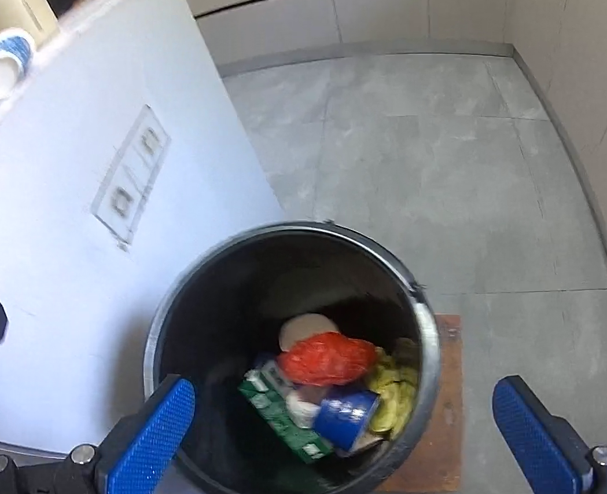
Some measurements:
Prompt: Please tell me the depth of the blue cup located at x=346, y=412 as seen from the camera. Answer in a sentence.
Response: From the viewpoint of this photo, the blue cup located at x=346, y=412 is 32.6 cm away.

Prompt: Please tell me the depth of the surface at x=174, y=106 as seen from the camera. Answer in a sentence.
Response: From the viewpoint of this photo, the surface at x=174, y=106 is 50.4 cm away.

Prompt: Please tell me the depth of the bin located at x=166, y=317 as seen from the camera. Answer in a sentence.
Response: From the viewpoint of this photo, the bin located at x=166, y=317 is 29.4 cm away.

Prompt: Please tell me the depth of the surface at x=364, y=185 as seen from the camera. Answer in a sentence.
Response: From the viewpoint of this photo, the surface at x=364, y=185 is 116.9 cm away.

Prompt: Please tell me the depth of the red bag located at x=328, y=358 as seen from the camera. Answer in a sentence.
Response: From the viewpoint of this photo, the red bag located at x=328, y=358 is 33.5 cm away.

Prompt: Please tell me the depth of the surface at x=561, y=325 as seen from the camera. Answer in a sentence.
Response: From the viewpoint of this photo, the surface at x=561, y=325 is 77.4 cm away.

